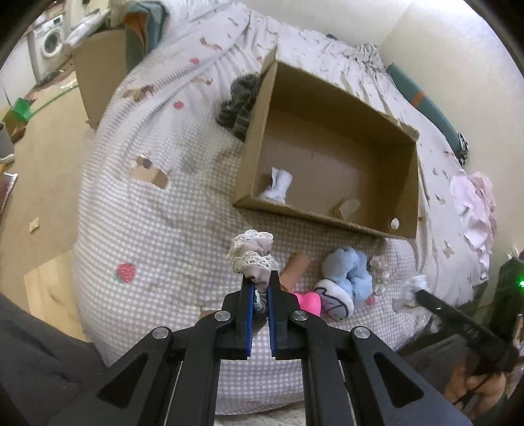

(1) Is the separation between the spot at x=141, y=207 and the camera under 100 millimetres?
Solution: no
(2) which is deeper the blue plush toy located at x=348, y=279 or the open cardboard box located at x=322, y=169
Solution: the open cardboard box
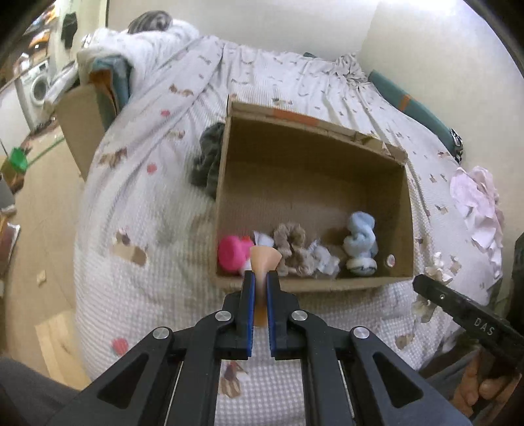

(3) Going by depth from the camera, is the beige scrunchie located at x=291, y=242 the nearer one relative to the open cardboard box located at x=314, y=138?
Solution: no
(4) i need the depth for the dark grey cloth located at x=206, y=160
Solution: 314 millimetres
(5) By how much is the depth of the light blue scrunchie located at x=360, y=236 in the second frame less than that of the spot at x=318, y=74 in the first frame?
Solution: 303 millimetres
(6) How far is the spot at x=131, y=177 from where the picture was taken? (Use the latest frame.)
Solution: 310 millimetres
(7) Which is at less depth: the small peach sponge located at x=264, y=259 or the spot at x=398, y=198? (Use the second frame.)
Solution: the small peach sponge located at x=264, y=259
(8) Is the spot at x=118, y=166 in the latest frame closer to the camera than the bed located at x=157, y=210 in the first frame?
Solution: no
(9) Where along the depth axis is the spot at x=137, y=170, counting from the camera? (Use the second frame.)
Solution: 320 millimetres
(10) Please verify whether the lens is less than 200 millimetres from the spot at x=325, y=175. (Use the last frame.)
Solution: no
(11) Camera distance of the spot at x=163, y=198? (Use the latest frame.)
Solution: 306 millimetres
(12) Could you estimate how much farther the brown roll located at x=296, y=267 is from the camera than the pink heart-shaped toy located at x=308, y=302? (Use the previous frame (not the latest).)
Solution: 38 millimetres
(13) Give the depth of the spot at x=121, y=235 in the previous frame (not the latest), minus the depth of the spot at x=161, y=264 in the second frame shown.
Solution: -39 millimetres
